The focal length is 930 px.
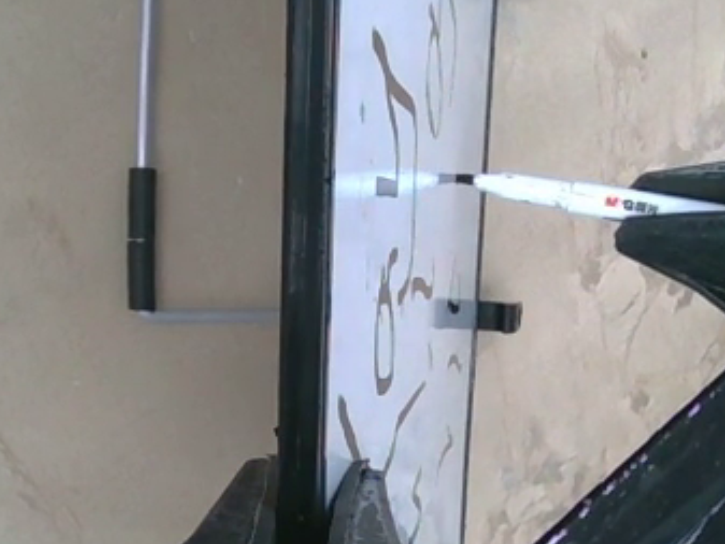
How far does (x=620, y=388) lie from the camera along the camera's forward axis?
0.486 metres

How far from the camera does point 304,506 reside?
4.53 inches

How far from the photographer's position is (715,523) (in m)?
0.527

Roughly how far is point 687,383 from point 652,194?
0.277 metres

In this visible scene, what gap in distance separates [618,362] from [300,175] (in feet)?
1.313

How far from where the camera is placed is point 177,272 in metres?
0.360

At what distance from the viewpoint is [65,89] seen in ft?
1.092

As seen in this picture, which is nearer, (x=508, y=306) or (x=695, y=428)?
(x=508, y=306)

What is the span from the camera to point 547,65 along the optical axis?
0.439m

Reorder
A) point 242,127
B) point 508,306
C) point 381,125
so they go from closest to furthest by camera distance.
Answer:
point 381,125 < point 242,127 < point 508,306

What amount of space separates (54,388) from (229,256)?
84 mm

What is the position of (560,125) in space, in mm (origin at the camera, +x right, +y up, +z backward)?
(94, 69, -447)

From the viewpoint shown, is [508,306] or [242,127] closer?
[242,127]

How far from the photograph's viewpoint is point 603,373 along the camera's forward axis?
479mm

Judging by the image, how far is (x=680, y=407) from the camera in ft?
1.673

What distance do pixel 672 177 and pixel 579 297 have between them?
0.206 meters

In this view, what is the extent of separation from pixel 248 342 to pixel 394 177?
22.5 cm

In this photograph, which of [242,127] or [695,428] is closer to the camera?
[242,127]

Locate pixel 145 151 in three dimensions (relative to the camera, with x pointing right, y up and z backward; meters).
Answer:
(-0.081, 0.045, -0.349)

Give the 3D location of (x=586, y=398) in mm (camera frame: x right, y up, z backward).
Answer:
(116, -66, -475)

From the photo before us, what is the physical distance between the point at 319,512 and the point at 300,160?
0.045 metres

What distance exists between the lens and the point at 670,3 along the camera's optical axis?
47.3cm

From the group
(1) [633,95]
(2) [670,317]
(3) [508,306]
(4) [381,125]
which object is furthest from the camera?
(2) [670,317]
